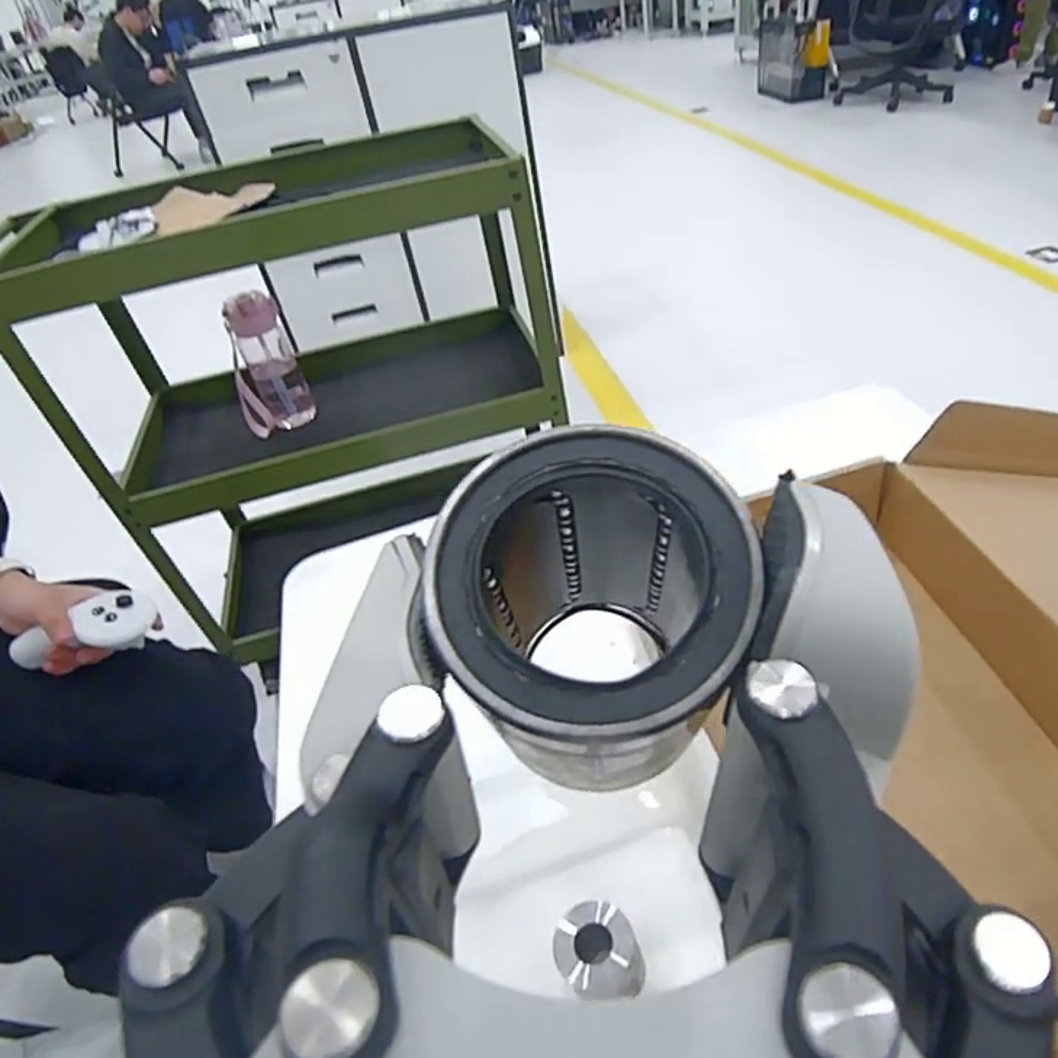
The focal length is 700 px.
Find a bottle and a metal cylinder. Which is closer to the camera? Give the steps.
Bottle: at (273, 392), depth ≈ 106.9 cm
Metal cylinder: at (595, 946), depth ≈ 31.0 cm
Depths: 31.0 < 106.9
Answer: metal cylinder
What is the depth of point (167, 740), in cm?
63.5
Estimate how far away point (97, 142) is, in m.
4.169
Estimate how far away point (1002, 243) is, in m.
2.194
